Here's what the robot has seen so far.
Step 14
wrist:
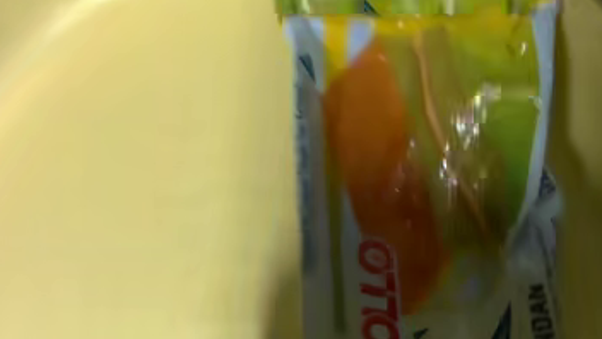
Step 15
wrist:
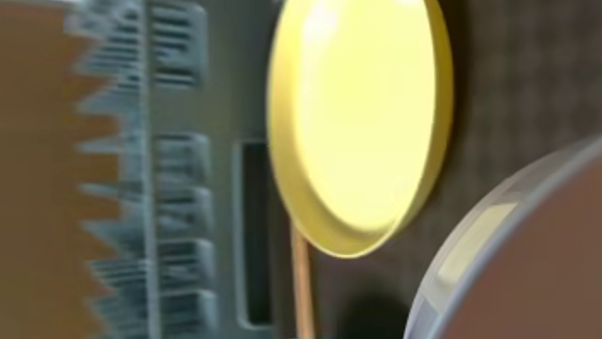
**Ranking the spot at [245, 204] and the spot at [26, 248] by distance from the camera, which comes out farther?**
The spot at [26, 248].

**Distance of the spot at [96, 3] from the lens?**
Approx. 650 millimeters.

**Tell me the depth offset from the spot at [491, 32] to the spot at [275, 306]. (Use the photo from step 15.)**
Approx. 206 millimeters.

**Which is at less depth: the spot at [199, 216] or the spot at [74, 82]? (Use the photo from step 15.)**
The spot at [199, 216].

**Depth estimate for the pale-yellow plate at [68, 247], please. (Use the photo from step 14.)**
Approx. 133 millimeters.

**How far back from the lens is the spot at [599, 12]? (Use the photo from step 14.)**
Approx. 92 millimeters.

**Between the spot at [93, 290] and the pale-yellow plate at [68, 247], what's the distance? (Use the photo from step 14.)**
Approx. 11 millimeters.

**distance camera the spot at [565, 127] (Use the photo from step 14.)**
Approx. 98 millimeters.

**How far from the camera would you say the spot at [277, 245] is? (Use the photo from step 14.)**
Approx. 120 millimeters.

